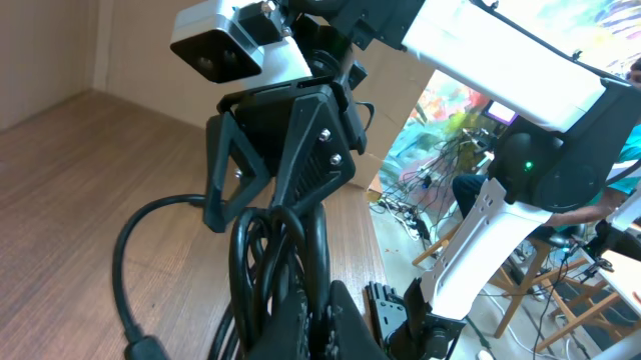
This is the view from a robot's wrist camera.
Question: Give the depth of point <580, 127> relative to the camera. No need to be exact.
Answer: 289 millimetres.

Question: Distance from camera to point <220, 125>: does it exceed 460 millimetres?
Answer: No

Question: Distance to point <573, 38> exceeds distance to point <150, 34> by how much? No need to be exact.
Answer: It's 1139 millimetres deeper.

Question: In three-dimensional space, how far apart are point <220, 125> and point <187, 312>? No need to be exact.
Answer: roughly 360 millimetres

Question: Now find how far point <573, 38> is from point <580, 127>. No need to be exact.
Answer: ~2203 millimetres

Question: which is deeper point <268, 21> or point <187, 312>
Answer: The more distant is point <187, 312>.

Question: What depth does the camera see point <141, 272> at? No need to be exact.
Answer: That's 485 millimetres.

